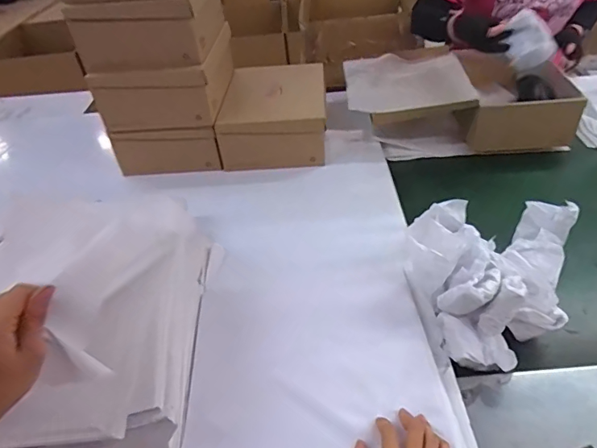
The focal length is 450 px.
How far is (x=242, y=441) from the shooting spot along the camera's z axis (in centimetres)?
65.2

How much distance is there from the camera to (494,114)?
3.606 ft

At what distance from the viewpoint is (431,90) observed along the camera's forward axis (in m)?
1.195

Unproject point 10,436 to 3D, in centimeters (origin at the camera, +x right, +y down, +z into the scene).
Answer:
(-34.4, 25.5, 56.3)

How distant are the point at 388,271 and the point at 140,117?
2.249 ft

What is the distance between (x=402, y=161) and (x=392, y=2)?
0.986 metres

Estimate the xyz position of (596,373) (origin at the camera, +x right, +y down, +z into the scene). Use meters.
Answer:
(0.440, 0.220, 0.650)

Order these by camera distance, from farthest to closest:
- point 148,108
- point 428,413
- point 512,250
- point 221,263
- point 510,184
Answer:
1. point 510,184
2. point 148,108
3. point 221,263
4. point 512,250
5. point 428,413

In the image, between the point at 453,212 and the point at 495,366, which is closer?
the point at 495,366

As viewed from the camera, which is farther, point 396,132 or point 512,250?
point 396,132

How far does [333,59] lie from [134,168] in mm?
730

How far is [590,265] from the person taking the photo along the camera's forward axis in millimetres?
856

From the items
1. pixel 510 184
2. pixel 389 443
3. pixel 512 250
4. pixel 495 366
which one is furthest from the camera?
pixel 510 184

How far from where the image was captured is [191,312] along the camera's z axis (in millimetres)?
751

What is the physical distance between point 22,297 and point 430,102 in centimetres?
100.0

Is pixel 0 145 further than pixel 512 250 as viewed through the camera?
Yes

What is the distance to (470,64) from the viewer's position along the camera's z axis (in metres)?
1.348

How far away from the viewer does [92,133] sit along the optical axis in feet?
6.338

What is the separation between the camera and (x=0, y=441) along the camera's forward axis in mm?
562

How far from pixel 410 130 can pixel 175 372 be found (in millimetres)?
836

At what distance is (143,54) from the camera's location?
3.152 feet

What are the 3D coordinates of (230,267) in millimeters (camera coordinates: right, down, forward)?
(-129, 83, 869)

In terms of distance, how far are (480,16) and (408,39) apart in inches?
11.58
